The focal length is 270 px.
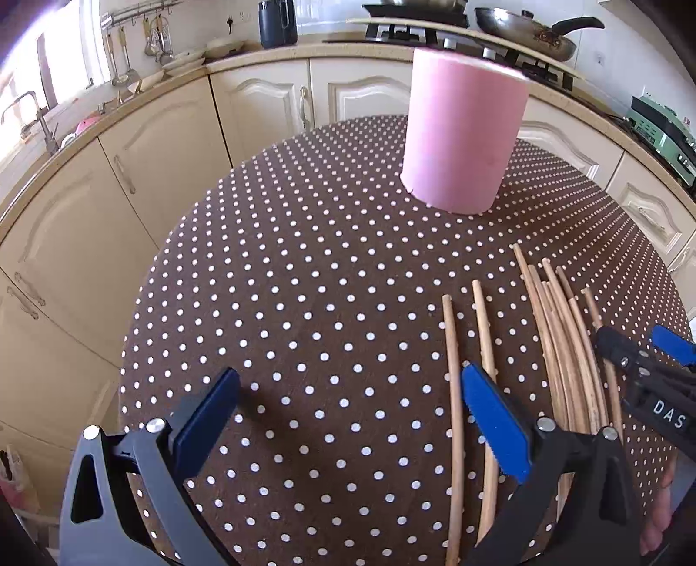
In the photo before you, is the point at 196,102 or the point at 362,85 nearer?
the point at 362,85

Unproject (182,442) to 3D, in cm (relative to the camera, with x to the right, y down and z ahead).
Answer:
(-5.1, 4.6, 6.0)

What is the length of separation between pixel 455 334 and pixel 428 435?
51 millimetres

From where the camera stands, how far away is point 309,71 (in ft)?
1.692

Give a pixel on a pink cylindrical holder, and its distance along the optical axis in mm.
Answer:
[462, 130], 130 mm

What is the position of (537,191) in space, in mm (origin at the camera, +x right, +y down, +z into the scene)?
(190, -101, 209)

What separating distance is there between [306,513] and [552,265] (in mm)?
211

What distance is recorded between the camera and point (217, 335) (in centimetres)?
12.7

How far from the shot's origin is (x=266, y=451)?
0.096 meters

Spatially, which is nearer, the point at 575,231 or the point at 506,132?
the point at 506,132

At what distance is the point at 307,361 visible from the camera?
0.121 meters

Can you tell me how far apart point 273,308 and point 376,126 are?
256mm

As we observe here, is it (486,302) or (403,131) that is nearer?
(486,302)

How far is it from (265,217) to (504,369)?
17.8 cm

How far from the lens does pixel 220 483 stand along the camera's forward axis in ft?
0.281

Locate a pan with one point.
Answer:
(522, 31)

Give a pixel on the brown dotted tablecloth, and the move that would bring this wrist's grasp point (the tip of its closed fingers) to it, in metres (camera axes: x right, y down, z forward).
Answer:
(305,283), offset (-0.025, -0.039, 0.016)

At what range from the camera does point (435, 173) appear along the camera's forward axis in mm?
164

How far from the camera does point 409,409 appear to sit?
0.108 meters

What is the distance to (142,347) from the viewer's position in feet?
0.397
